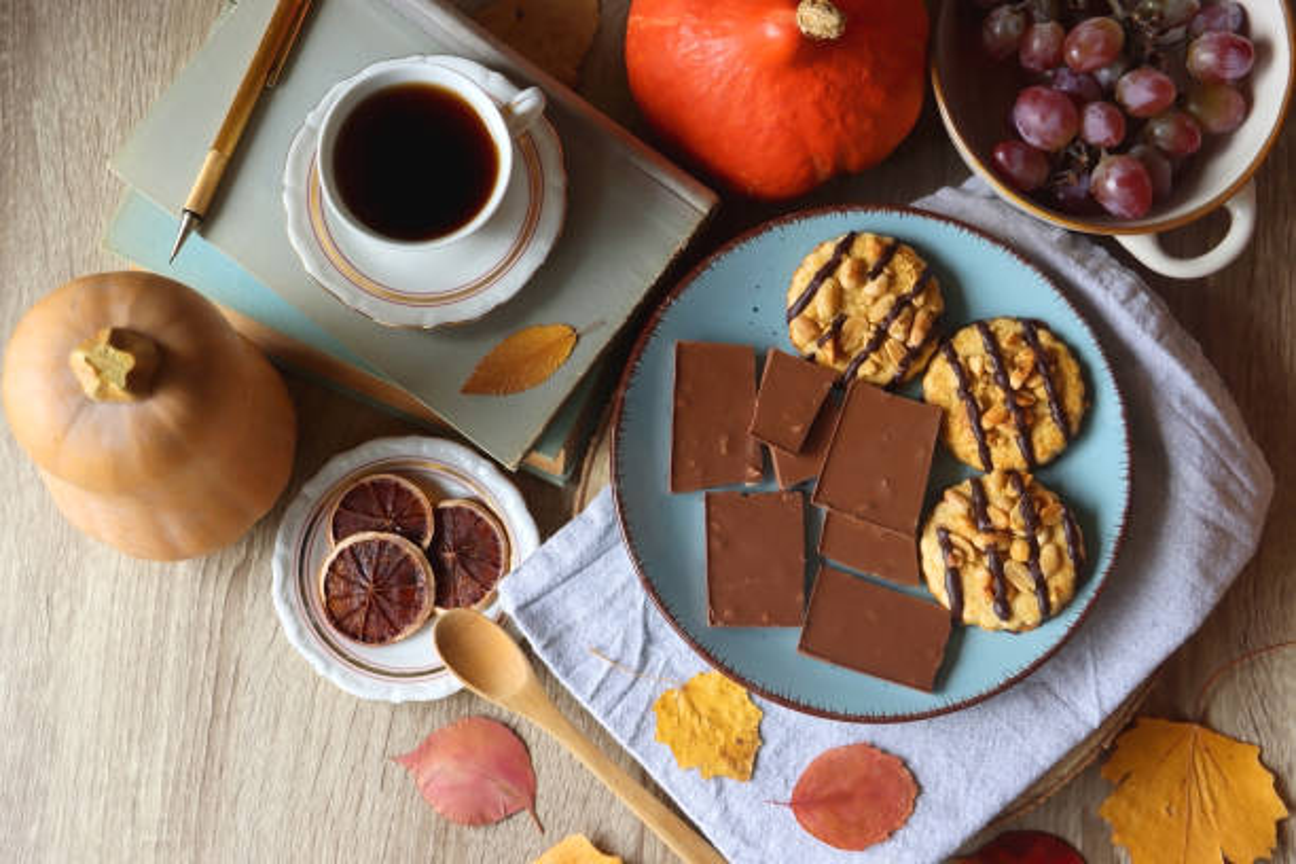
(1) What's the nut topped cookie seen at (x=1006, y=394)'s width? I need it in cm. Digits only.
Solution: 8
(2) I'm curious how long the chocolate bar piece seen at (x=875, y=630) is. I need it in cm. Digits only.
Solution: 7
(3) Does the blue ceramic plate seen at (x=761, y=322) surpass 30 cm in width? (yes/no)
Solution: no
